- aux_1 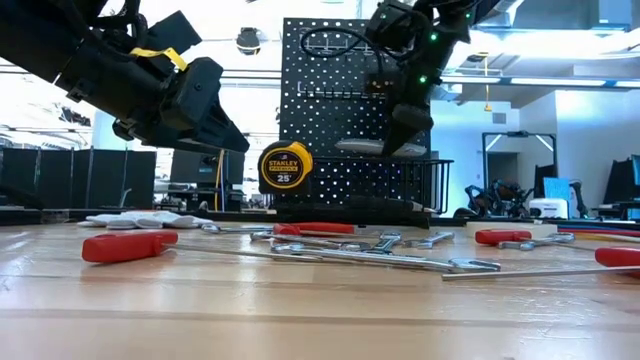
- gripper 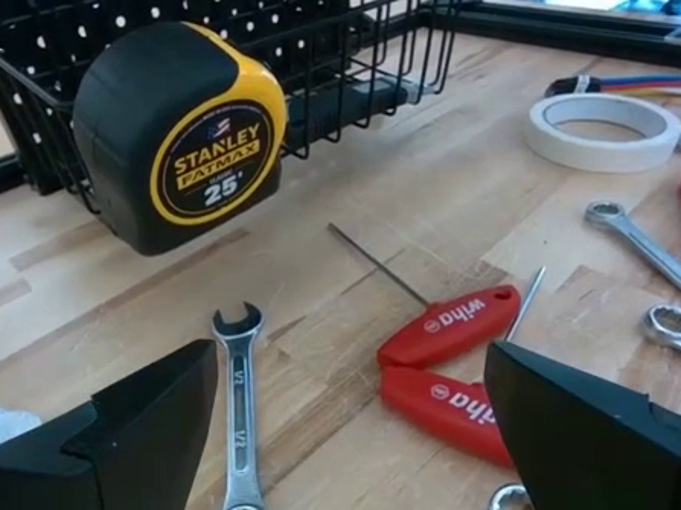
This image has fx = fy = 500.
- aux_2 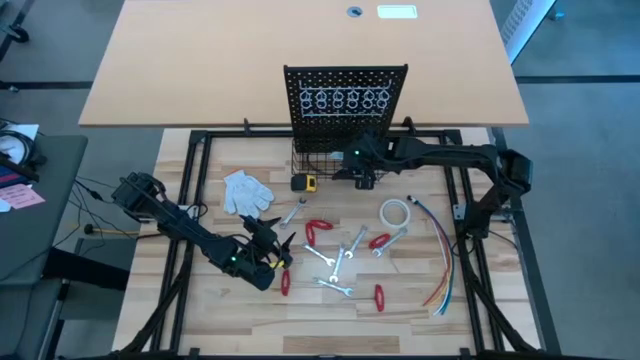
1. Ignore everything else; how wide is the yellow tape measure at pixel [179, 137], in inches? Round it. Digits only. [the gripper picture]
3
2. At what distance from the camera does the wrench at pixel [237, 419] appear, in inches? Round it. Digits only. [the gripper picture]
8
